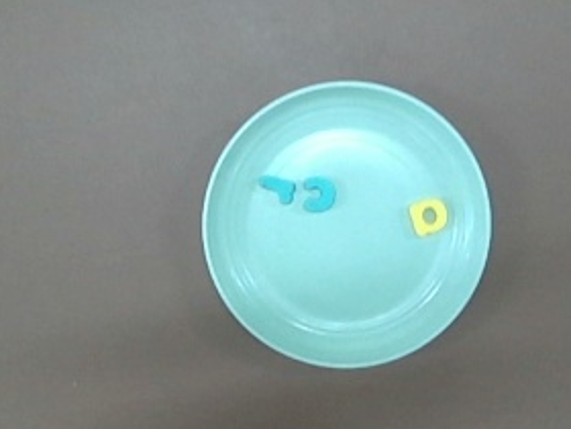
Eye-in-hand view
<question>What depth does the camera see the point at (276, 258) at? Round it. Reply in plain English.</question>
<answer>Roughly 56cm from the viewpoint.</answer>
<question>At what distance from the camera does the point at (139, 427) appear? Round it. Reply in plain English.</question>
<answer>It's about 58cm away.</answer>
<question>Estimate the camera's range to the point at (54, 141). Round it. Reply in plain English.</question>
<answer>It's about 56cm away.</answer>
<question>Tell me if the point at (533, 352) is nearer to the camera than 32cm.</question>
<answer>No.</answer>
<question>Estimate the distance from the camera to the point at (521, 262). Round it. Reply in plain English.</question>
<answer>57cm from the camera.</answer>
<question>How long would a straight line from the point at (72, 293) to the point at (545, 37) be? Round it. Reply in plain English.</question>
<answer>I get 38cm.</answer>
